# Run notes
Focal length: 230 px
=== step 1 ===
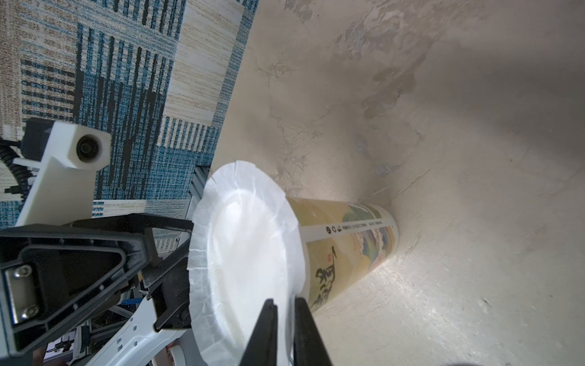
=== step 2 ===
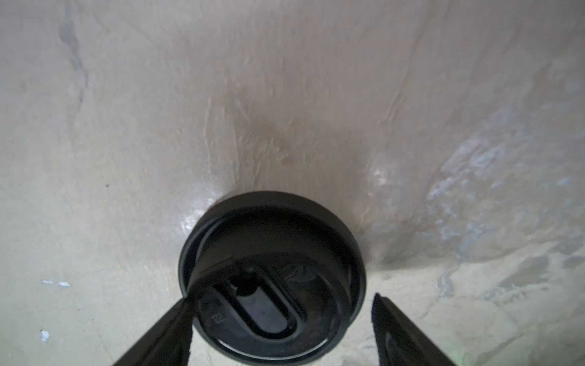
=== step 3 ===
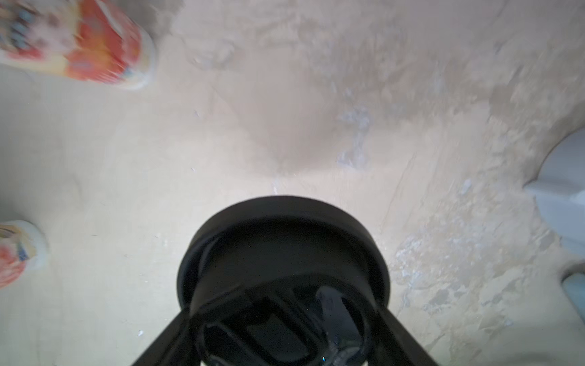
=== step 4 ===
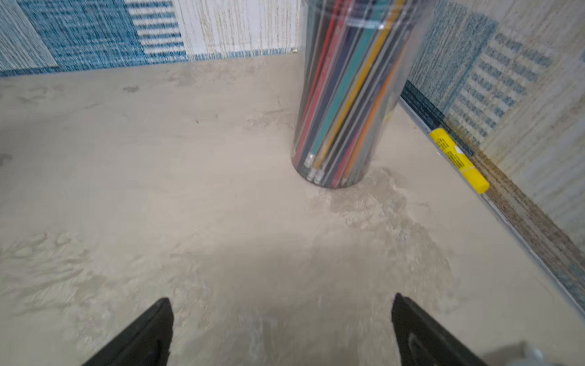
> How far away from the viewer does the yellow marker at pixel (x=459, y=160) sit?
27.8 cm
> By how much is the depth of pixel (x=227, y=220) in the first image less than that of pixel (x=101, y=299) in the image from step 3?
13.0 cm
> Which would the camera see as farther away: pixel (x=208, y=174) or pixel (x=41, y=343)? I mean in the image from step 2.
Pixel (x=41, y=343)
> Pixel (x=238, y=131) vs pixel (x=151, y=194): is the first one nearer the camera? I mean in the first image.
Yes
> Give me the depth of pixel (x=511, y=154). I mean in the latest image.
24.4 cm
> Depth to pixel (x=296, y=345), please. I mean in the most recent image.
15.3 cm
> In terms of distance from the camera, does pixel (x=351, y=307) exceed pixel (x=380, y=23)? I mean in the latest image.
Yes
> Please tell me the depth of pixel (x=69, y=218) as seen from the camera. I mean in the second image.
10.7 cm
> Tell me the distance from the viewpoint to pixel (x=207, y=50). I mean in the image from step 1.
48.6 cm
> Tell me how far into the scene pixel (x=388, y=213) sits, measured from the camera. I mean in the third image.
24.3 cm
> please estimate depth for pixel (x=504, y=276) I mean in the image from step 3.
24.8 cm
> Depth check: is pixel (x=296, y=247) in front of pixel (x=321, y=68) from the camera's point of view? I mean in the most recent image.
No
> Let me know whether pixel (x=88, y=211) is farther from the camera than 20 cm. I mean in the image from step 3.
Yes
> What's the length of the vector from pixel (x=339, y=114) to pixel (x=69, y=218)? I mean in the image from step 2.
13.5 cm
